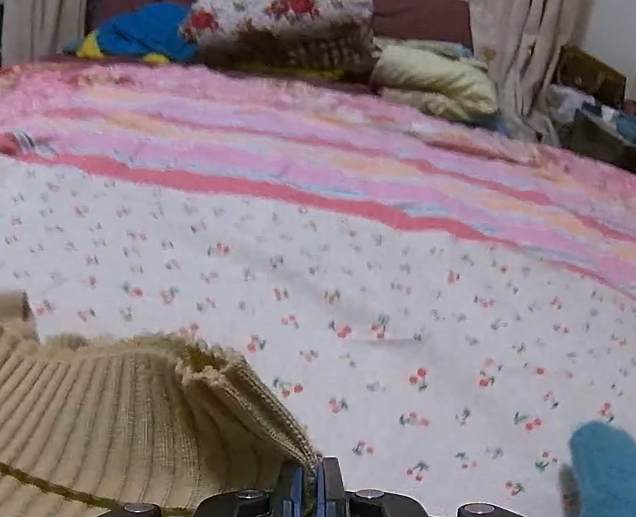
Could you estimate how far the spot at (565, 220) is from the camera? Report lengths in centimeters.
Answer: About 64.2 cm
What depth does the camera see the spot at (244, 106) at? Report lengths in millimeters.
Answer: About 848 mm
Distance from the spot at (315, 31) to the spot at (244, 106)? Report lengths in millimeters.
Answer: About 816 mm
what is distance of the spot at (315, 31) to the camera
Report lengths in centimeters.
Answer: About 150.7 cm
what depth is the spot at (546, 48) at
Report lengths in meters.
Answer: About 1.737 m
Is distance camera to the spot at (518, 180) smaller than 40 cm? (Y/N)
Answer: N
